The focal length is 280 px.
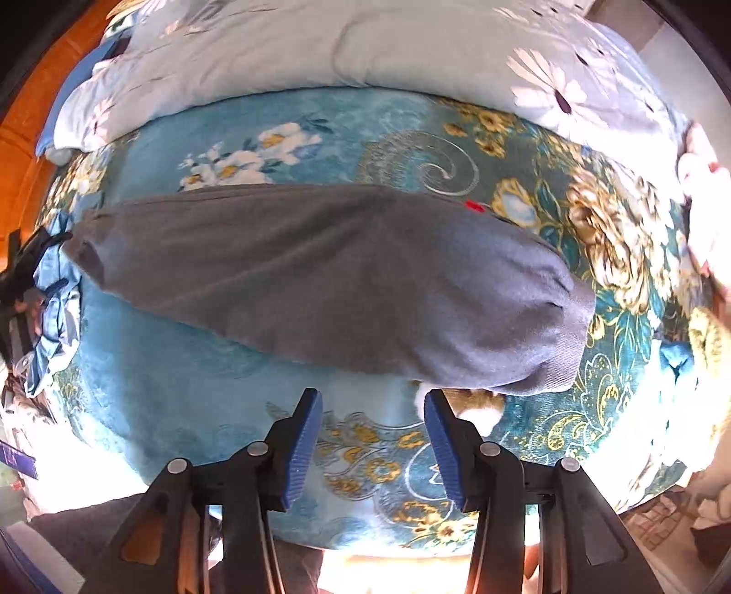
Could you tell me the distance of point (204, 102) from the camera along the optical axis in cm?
33.3

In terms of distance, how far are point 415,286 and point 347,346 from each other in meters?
0.09

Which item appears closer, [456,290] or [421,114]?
[456,290]

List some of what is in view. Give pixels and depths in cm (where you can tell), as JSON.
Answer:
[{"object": "grey trousers", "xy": [320, 279], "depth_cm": 27.6}, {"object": "teal floral bedspread", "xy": [183, 379], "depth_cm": 29.9}, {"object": "pale flowered quilt", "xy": [366, 46]}]

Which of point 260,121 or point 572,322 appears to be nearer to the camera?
point 572,322

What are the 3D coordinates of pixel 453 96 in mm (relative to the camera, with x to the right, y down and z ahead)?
(126, -324, 309)

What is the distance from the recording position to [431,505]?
274mm

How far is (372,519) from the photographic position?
0.27 m

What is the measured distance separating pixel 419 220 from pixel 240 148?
29.6 cm

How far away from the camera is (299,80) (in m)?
0.32

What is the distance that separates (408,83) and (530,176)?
8.73 inches

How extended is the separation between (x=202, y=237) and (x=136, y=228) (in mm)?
163

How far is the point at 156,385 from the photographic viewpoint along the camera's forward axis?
300 millimetres

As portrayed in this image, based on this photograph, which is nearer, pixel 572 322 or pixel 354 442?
pixel 572 322

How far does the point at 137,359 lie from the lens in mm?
306

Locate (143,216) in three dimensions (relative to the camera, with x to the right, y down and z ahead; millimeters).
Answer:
(-350, -152, 313)

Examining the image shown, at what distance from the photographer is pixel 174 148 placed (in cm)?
34.0

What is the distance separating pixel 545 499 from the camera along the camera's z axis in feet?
0.20
